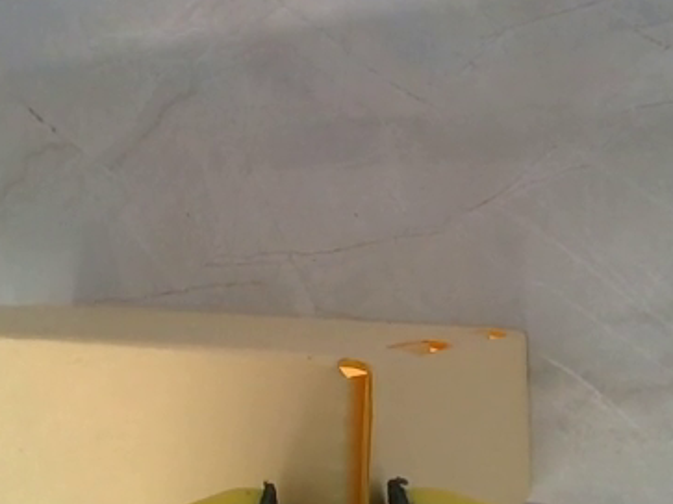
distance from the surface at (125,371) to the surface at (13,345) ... 0.024 meters
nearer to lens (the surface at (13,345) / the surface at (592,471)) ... the surface at (13,345)
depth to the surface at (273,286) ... 0.211 meters
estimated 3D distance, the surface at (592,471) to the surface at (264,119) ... 0.131 meters
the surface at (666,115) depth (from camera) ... 0.170 meters
